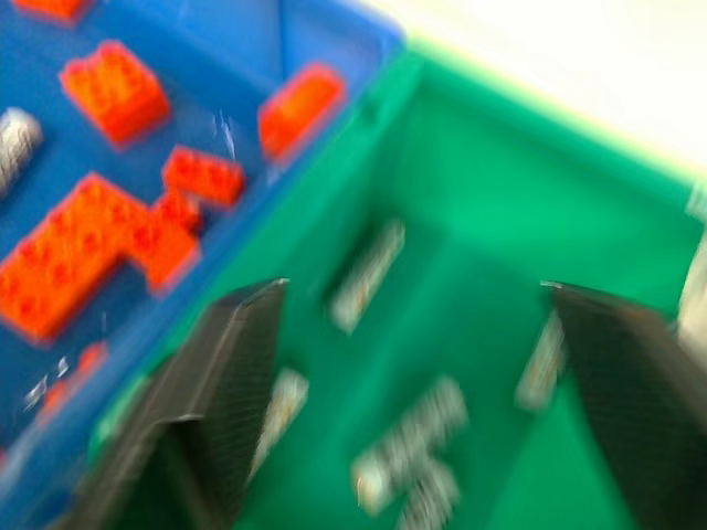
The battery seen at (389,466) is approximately 1.8 centimetres in width.
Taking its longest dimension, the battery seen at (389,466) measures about 5.8 centimetres.
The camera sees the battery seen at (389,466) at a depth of 16.8 centimetres.
